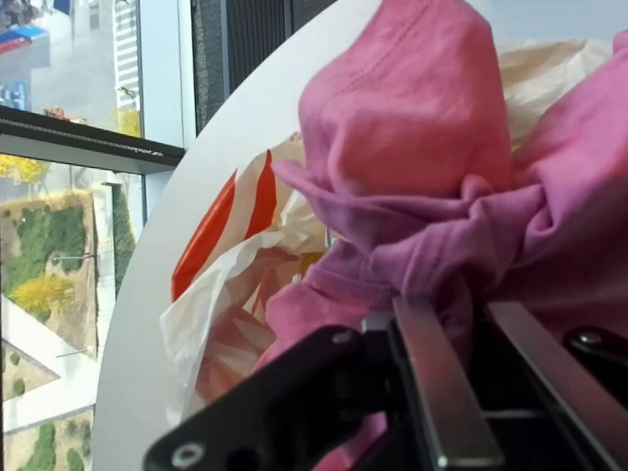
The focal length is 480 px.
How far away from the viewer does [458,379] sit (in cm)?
9.1

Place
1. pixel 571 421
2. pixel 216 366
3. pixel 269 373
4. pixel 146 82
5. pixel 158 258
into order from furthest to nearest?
pixel 146 82
pixel 158 258
pixel 216 366
pixel 269 373
pixel 571 421

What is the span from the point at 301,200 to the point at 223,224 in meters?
0.055

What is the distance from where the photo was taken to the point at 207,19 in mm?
1511

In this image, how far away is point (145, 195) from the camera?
63.75 inches

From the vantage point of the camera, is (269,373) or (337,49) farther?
(337,49)

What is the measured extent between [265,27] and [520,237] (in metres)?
1.417

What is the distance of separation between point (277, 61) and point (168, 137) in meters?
1.208

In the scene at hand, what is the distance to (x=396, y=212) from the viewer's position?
0.139 metres

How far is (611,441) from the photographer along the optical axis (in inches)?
2.90

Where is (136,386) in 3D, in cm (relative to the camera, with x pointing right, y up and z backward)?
(-18.7, -16.0, -52.0)

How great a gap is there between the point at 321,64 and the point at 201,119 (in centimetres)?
117.6

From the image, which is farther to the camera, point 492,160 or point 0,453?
point 0,453

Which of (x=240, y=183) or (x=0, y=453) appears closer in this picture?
(x=240, y=183)

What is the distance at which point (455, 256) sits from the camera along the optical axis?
12.5 centimetres

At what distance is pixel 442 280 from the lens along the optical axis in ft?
0.418

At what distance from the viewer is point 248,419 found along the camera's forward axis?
0.089m

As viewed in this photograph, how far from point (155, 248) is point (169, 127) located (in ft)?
3.758

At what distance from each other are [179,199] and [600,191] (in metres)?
0.430

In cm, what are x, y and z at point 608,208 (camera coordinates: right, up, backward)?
(7.9, 0.7, -12.4)

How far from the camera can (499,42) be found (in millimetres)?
338

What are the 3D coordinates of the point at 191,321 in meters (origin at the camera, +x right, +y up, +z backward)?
(-0.066, -0.047, -0.268)

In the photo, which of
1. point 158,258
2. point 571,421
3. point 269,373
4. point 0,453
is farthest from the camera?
point 0,453
